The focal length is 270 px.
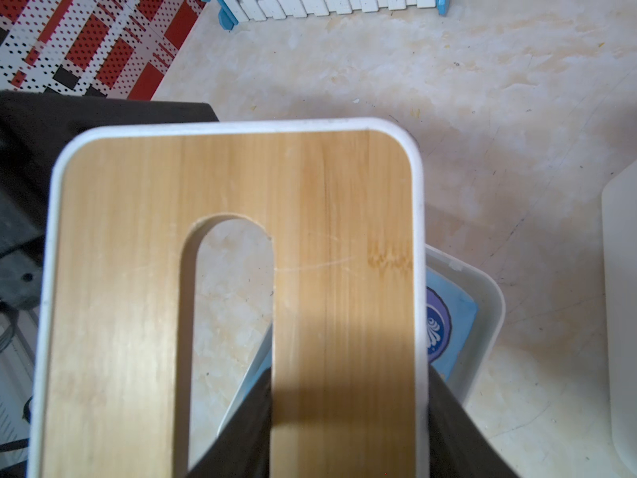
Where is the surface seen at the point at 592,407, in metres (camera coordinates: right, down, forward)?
(0.172, 0.099, 0.152)

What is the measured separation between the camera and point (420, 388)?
0.242ft

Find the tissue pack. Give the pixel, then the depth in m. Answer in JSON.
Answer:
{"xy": [452, 327], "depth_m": 0.147}

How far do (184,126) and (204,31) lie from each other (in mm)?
432

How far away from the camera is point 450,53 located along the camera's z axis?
0.805 ft

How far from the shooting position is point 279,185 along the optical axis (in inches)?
3.30

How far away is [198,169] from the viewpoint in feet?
0.292

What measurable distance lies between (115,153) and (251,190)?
4.8 cm

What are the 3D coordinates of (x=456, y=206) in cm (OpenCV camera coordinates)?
(11.5, -2.6, 21.3)

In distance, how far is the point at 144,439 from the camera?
0.085m

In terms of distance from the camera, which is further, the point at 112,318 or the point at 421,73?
the point at 421,73

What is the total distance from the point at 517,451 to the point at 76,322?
0.241m

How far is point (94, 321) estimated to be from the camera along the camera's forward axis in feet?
0.297

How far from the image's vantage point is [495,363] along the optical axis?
7.02 inches

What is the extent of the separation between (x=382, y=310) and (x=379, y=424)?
2.9 centimetres

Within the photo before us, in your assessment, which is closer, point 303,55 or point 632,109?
point 632,109

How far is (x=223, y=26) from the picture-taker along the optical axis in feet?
1.246

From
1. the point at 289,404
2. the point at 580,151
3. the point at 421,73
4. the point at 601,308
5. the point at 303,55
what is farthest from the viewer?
the point at 303,55
